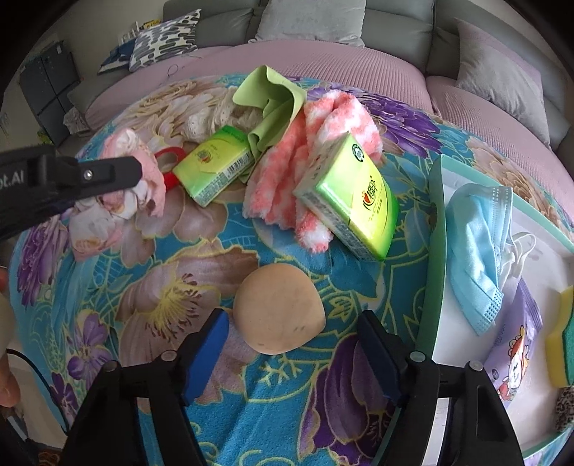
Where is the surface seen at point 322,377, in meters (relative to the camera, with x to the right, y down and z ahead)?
(0.018, 0.069, 0.108)

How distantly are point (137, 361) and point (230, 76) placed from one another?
44.4 cm

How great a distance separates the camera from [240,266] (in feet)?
0.451

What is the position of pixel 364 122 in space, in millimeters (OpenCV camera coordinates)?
(54, -97, 136)

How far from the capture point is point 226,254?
142 mm

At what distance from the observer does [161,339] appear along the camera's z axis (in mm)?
117

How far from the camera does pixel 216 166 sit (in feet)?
0.483

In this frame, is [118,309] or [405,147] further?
[405,147]

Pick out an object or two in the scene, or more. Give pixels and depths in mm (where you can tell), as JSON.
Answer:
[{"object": "blue face mask", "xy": [473, 236], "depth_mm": 99}, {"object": "pink striped towel", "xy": [347, 118], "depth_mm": 130}, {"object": "green cloth", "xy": [269, 96], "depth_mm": 150}, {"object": "yellow-green sponge", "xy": [561, 347]}, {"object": "green tissue pack", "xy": [215, 165], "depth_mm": 148}, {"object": "purple packet", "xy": [517, 340]}]

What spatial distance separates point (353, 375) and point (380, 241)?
0.256 ft

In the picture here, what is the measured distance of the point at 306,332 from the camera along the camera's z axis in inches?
4.20

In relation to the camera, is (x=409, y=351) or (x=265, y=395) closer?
(x=409, y=351)

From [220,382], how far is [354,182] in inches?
5.18

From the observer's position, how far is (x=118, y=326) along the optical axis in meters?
0.118

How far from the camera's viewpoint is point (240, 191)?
0.163 m

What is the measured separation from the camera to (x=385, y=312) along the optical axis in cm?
12.1

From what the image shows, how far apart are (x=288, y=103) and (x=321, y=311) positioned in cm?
14.6

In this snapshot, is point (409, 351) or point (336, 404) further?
point (336, 404)
